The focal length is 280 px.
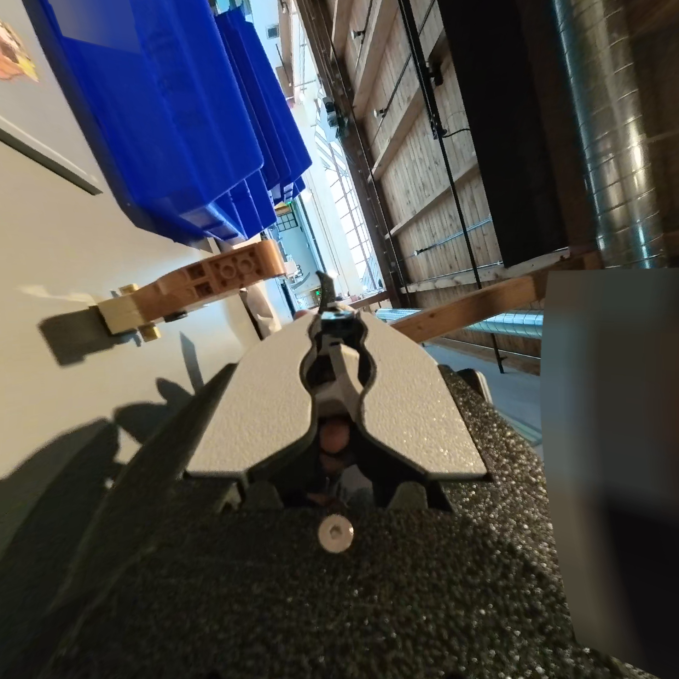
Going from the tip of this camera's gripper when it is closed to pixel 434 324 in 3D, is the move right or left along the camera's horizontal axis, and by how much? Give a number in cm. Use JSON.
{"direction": "right", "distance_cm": 60.3}

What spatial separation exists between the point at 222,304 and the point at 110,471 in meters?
0.27

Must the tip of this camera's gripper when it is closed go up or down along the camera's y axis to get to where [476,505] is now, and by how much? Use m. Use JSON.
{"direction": "down", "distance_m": 0.044}

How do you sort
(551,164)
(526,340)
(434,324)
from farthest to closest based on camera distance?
(526,340) → (551,164) → (434,324)

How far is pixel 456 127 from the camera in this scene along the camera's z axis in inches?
131.73

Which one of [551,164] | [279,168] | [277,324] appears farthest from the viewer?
[551,164]

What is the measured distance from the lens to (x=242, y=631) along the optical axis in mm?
39

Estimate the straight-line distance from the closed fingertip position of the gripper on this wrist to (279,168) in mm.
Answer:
566

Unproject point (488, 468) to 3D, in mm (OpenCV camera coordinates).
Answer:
(33, 29, 64)

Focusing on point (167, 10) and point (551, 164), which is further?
point (551, 164)

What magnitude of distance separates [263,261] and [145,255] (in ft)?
0.44

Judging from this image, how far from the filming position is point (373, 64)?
440.8 cm

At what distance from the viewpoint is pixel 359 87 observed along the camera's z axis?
15.468 feet

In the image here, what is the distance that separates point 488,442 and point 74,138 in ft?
0.83

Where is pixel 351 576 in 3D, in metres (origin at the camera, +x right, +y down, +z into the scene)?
(0.002, 0.037, 0.044)

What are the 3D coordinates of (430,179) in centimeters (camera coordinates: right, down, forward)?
(136.3, -239.0, 426.4)

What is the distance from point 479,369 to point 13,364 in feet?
14.26

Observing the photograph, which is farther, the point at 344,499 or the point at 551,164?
the point at 551,164

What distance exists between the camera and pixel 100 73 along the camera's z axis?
0.649 feet

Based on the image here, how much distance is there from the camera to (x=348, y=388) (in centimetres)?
14.6

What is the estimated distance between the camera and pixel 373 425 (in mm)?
73

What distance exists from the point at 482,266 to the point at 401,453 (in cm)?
442.7

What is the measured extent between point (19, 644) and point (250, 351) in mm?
90

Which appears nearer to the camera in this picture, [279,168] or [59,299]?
[59,299]

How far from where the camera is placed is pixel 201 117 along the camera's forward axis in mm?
206

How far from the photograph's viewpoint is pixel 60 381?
0.10 metres

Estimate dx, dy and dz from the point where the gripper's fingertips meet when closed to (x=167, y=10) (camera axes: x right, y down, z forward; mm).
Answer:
(-115, -210, 48)
